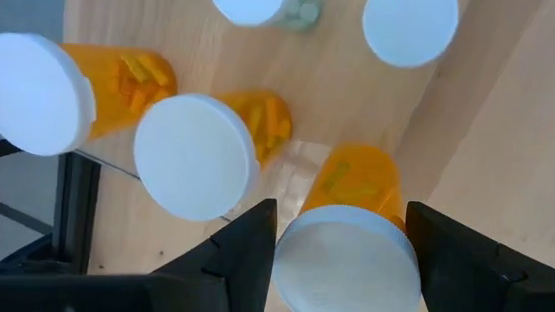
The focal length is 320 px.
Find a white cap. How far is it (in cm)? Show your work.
Pixel: (43, 90)
Edge pixels: (43, 155), (44, 38)
Size in the image = sqrt((44 - 43)**2 + (155 - 38)**2) = 117 px
Physical size ~ 4.4 cm
Distance from the camera = focal length * physical size / size in the image = 320 * 4.4 / 117 = 12.0 cm
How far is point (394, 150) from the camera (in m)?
0.167
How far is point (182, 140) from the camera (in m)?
0.110
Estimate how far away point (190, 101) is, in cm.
10.6
